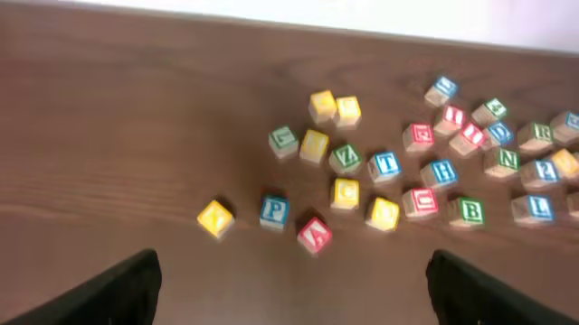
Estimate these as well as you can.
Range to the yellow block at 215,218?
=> 34.4 cm from the camera.
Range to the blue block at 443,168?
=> 39.0 cm from the camera.
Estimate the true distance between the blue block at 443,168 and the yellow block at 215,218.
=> Approximately 30.1 cm.
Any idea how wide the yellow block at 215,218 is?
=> 3.4 cm, roughly.
